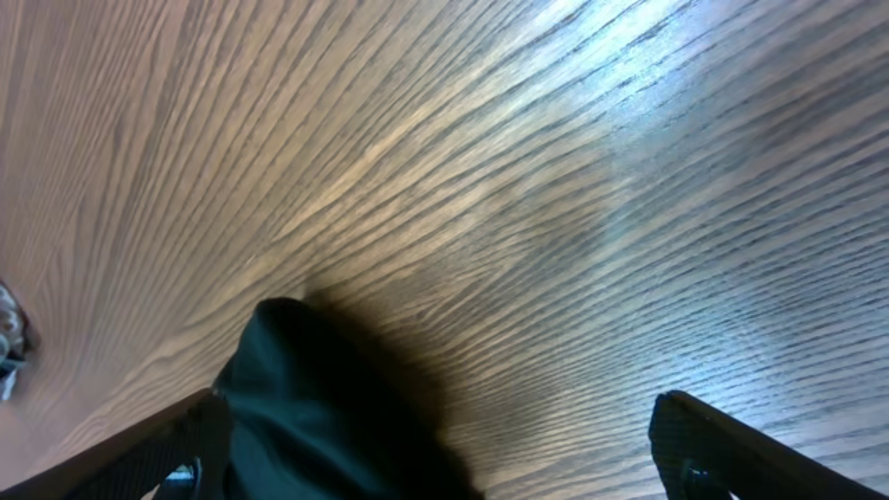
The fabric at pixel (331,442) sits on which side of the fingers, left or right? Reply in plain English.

With the gripper as reference, the fabric at pixel (331,442) sits to the left.

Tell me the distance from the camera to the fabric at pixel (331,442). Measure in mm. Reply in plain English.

The fabric at pixel (331,442) is at a depth of 190 millimetres.

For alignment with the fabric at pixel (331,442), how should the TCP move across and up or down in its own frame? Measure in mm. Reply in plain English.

The sideways and vertical offset from the gripper's axis to the fabric at pixel (331,442) is 47 millimetres left and 83 millimetres down.

